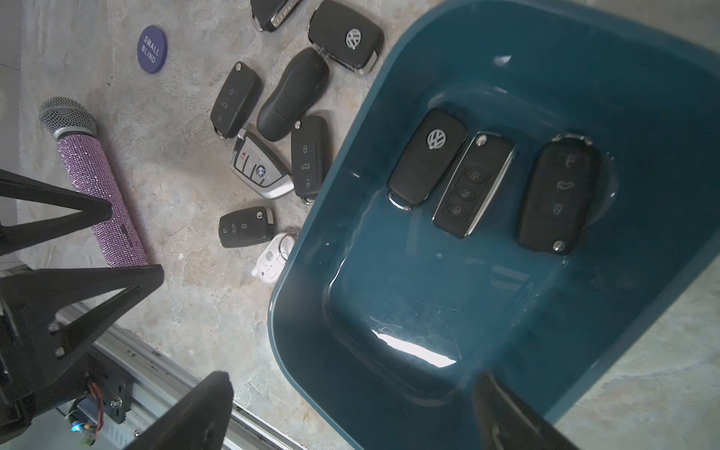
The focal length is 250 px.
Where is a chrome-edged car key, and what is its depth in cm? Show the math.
Location: (258, 167)
Endpoints: (235, 143), (284, 194)
Apparent size = √((284 - 235)² + (194 - 143)²) = 71 px
Physical size ≈ 7.3 cm
Distance = focal length × physical size / apparent size = 250 × 7.3 / 71 = 25.7 cm
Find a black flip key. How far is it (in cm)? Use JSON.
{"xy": [563, 180], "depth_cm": 15.4}
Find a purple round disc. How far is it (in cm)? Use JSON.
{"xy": [153, 41], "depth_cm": 30.6}
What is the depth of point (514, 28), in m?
0.130
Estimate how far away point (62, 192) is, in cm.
19.9
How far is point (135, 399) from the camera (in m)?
0.355
